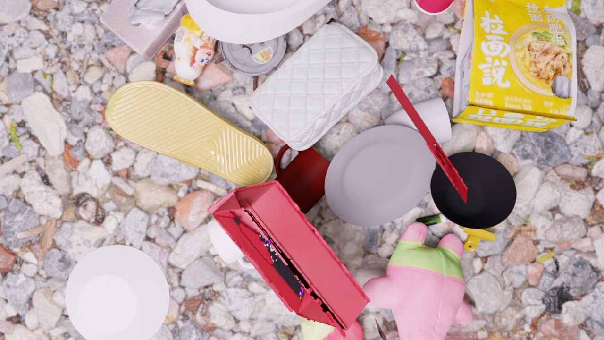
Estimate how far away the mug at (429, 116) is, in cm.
68.3
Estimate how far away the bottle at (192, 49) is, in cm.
68.3
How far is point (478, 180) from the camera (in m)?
0.65
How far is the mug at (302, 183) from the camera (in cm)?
68.2
